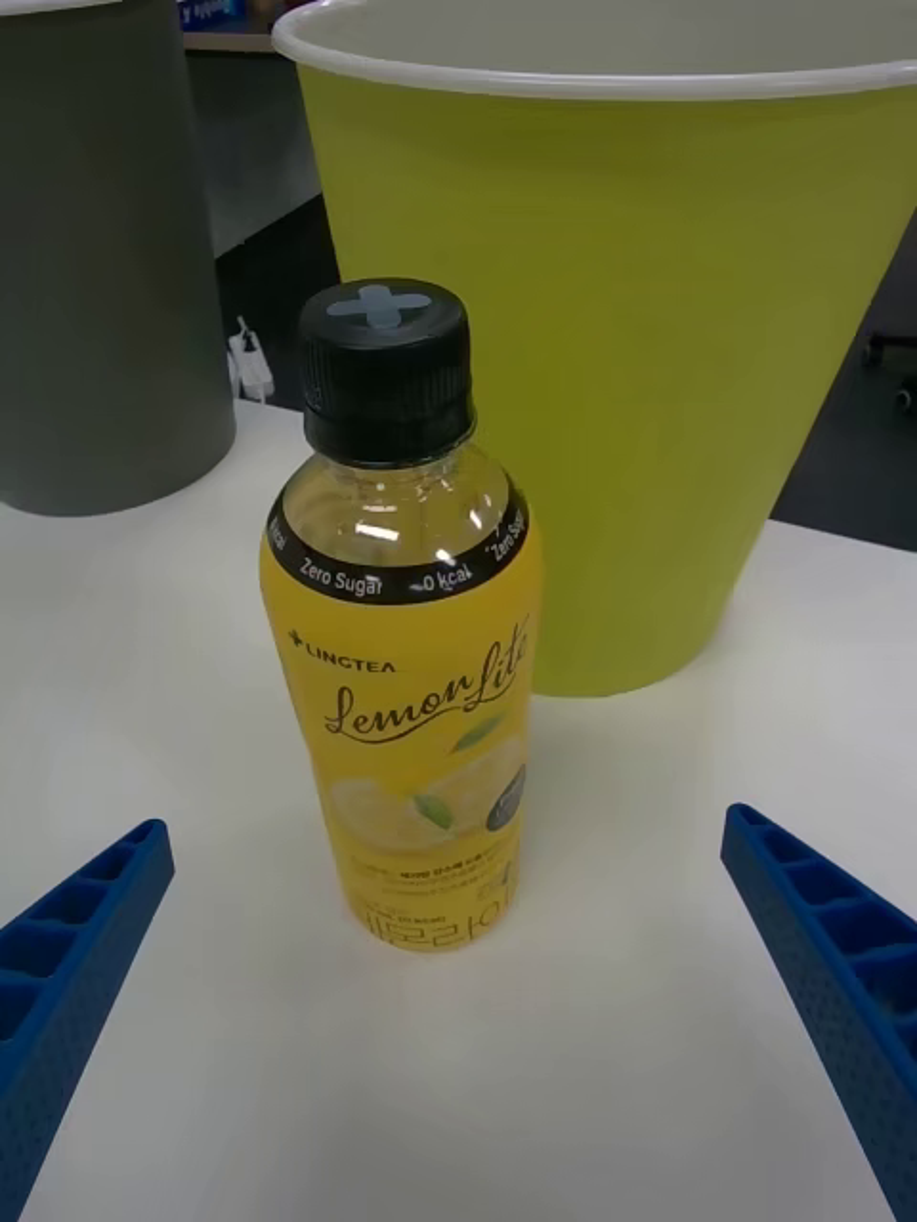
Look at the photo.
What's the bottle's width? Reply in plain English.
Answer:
roughly 5.6 cm
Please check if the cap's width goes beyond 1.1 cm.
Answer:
Yes
